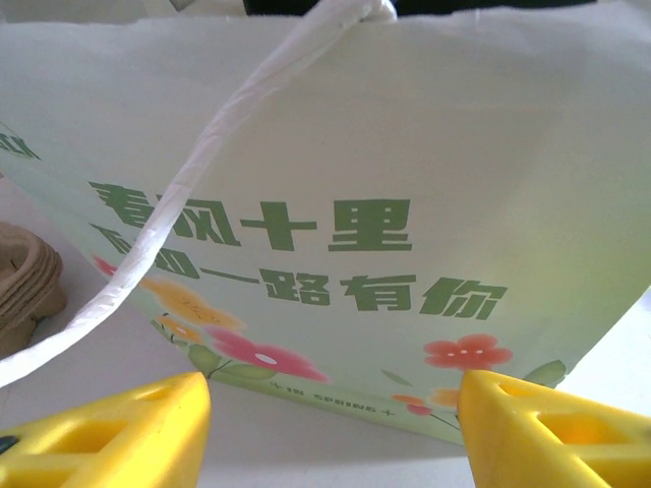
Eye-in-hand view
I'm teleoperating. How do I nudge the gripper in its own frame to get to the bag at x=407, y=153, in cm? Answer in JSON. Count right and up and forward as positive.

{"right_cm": 1.3, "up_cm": 5.5, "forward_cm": 0.4}

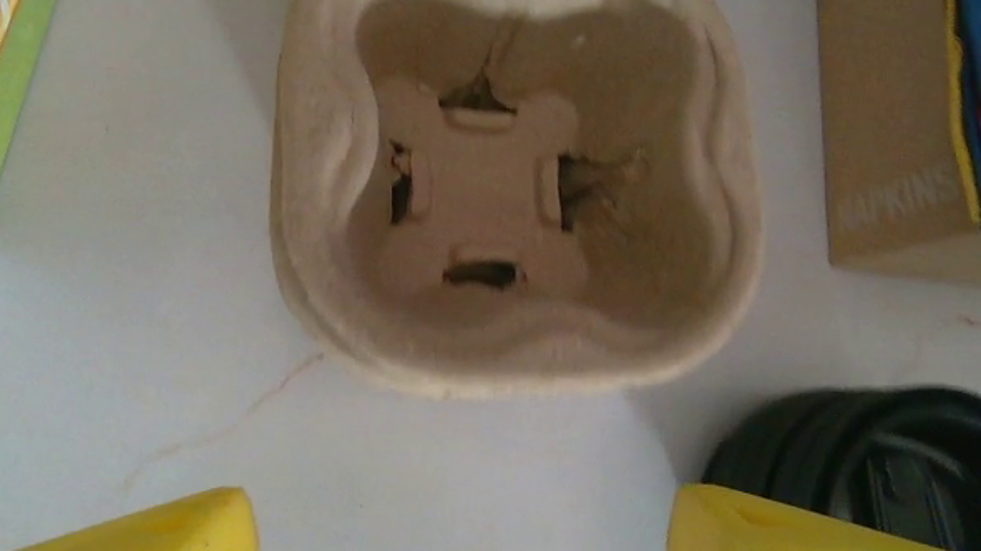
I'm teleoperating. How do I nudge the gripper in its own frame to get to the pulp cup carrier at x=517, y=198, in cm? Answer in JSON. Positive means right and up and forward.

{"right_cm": 1.6, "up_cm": 1.4, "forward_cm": 10.1}

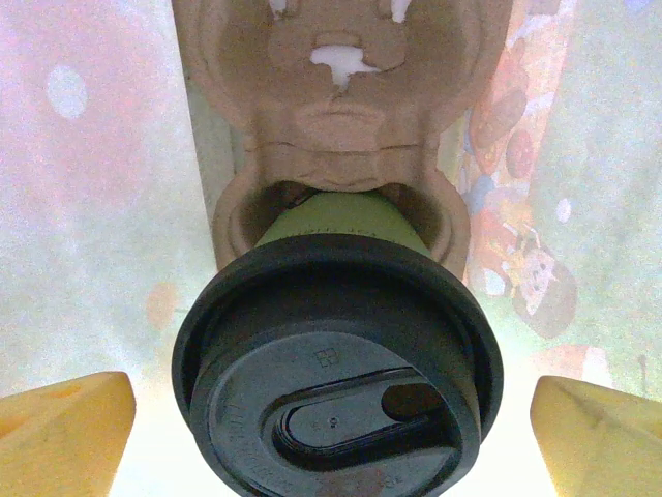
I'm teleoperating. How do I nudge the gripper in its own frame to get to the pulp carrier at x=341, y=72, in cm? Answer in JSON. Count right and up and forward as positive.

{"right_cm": 0.3, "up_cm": 6.1, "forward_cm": 12.0}

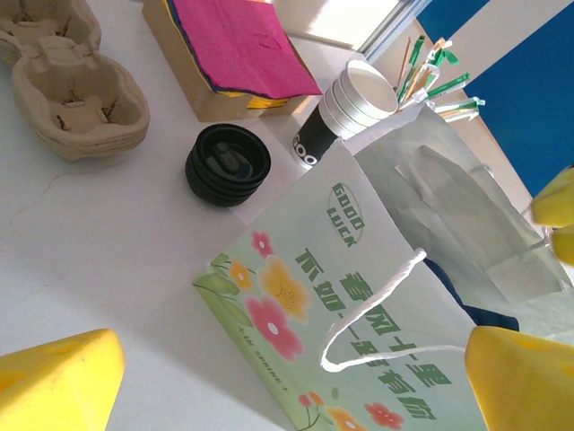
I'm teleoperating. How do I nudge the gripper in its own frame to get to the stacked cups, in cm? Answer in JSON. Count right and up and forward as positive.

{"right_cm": 8.0, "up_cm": 0.1, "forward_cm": 39.1}

